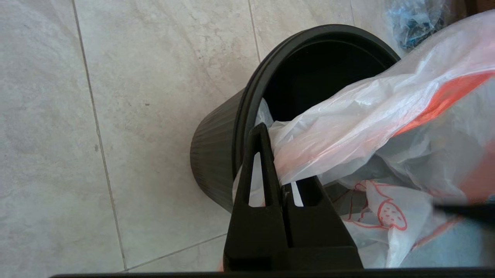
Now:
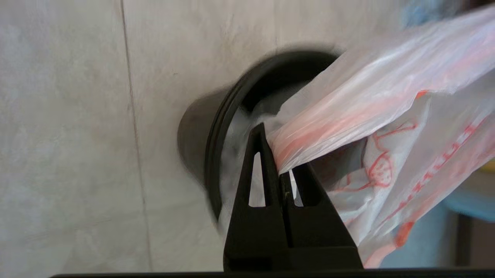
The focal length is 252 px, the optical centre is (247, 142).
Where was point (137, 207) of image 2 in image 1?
[115, 264]
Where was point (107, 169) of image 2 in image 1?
[75, 223]
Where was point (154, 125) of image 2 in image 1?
[128, 165]
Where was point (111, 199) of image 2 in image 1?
[83, 259]
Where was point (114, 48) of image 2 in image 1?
[74, 85]
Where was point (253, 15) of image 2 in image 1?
[228, 33]
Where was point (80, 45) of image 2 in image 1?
[34, 86]
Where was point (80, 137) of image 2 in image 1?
[39, 189]
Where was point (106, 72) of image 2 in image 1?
[67, 112]
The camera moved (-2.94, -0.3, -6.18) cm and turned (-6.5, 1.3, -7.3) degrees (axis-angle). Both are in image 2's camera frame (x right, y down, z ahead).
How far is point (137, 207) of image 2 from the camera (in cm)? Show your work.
In image 1: (115, 264)
Lens distortion: small
With the camera's turn undone = (115, 264) rotated by (6.5, -1.3, 7.3) degrees = (101, 215)
Parallax in x = 101 - 137 = -36 px
Pixels from centre = 101 - 247 = -146 px
Depth = (focal length * move right - pixels from centre * move ahead) / parallax = (252 * (-2.94) - (-146) * (-6.18)) / (-36) = (-740.88 - 902.28) / (-36) = -1643.16 / (-36) = 45.6 cm
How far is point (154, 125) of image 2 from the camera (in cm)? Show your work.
In image 1: (128, 165)
Lens distortion: small
With the camera's turn undone = (128, 165) rotated by (6.5, -1.3, 7.3) degrees = (121, 121)
Parallax in x = 121 - 154 = -33 px
Pixels from centre = 121 - 247 = -126 px
Depth = (focal length * move right - pixels from centre * move ahead) / parallax = (252 * (-2.94) - (-126) * (-6.18)) / (-33) = (-740.88 - 778.68) / (-33) = -1519.56 / (-33) = 46.0 cm
